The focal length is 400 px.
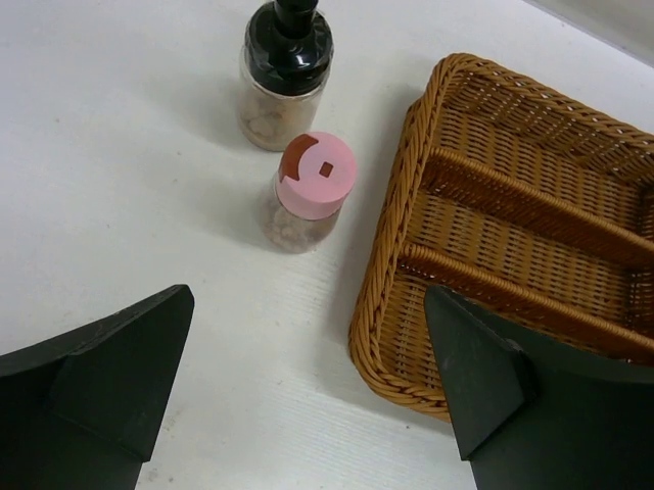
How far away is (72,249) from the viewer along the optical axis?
29.9cm

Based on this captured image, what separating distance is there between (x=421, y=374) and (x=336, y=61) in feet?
0.976

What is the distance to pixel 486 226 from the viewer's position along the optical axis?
0.370 m

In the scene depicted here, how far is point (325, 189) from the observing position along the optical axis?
0.236 metres

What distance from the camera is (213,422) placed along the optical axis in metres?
0.293

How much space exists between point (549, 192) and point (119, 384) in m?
0.414

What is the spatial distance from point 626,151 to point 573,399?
0.414 m

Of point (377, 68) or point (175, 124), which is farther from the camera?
point (377, 68)

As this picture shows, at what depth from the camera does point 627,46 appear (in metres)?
0.475

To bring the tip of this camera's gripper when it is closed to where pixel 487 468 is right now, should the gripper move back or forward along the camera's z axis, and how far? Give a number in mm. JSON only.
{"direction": "back", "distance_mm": 55}

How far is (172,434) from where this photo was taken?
0.938ft

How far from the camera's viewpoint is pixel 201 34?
36.1cm

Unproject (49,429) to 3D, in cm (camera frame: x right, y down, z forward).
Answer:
(-5.1, 3.4, 7.4)

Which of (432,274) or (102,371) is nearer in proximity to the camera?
(102,371)

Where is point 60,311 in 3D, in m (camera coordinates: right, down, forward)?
(-0.189, 0.045, 0.289)

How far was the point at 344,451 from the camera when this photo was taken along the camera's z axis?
0.307 meters

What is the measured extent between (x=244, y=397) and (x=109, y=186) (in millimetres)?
197

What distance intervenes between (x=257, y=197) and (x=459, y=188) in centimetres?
17.5

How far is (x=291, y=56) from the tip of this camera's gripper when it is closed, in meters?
0.168

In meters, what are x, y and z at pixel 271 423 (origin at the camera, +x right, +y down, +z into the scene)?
(-0.037, 0.131, 0.301)

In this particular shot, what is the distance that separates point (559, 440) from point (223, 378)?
0.269 m

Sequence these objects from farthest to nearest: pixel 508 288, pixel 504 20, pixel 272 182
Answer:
pixel 504 20, pixel 272 182, pixel 508 288

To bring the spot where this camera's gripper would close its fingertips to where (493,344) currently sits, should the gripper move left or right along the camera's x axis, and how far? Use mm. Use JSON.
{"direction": "right", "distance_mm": 44}

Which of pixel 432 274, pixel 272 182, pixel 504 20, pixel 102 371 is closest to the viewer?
pixel 102 371

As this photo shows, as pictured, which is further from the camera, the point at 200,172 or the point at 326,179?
the point at 200,172

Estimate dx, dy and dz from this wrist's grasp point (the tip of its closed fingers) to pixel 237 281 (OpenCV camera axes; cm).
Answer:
(-6.1, 0.8, 17.0)

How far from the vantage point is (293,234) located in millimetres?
293
